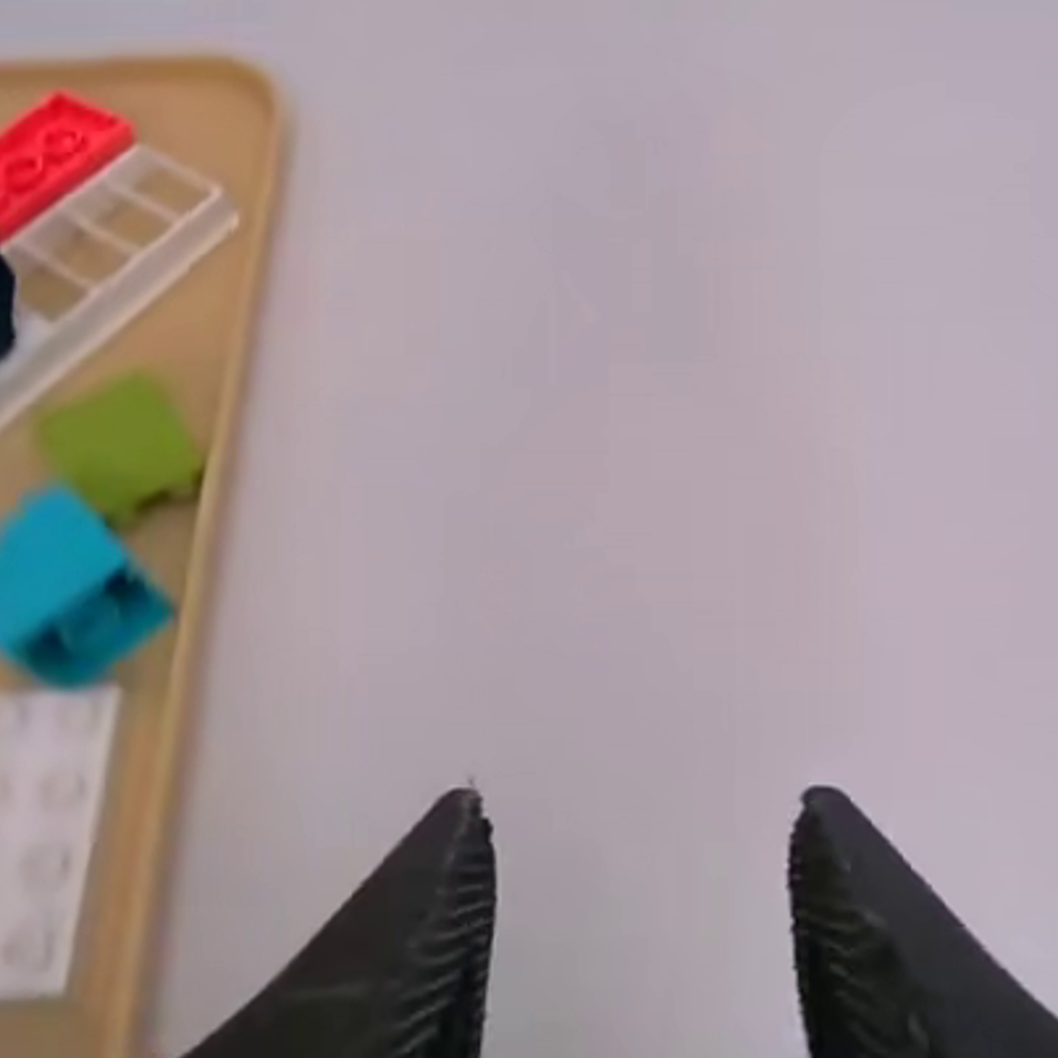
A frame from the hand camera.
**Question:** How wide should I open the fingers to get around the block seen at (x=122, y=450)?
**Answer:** 3.0 centimeters

